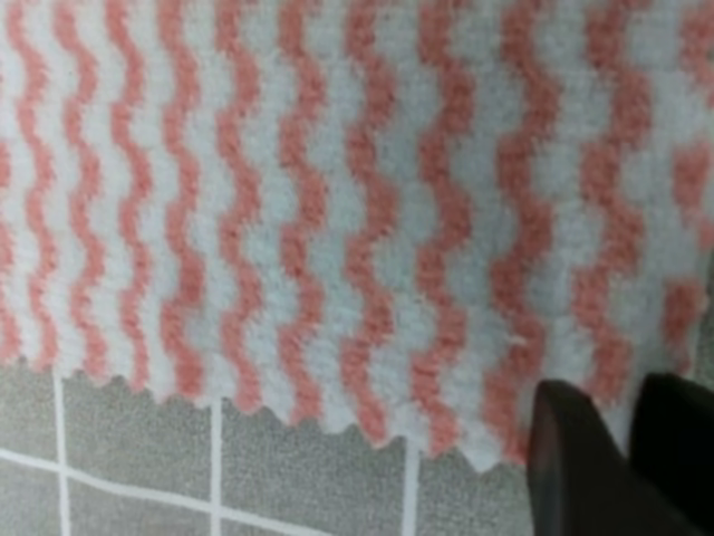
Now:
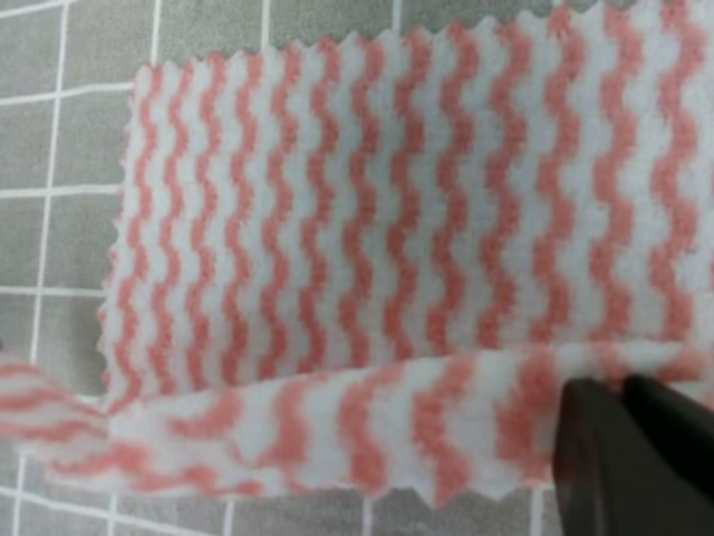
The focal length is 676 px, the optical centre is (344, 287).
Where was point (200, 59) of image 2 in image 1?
out of view
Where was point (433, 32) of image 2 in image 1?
out of view
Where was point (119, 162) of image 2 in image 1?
out of view
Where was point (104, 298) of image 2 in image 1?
out of view
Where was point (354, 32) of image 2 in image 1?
out of view
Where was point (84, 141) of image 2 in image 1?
out of view
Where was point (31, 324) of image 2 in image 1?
out of view
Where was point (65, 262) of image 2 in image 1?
out of view
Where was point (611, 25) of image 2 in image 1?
out of view
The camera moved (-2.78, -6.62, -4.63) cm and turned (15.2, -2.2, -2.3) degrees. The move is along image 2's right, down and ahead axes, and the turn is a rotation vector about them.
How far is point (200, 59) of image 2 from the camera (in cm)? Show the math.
In image 1: out of view, so can't triangulate
Depth by eye ≈ 23.6 cm
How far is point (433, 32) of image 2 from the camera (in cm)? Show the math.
In image 1: out of view, so can't triangulate
Depth by eye ≈ 20.1 cm
